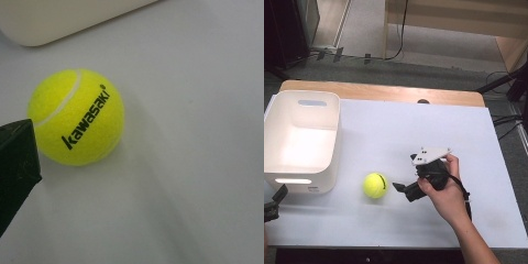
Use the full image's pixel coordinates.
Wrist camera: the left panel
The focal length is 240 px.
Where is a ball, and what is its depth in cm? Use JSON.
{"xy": [75, 117], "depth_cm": 13.9}
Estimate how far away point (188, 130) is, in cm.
20.3
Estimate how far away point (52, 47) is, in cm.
24.9
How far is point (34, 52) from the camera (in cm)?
24.6
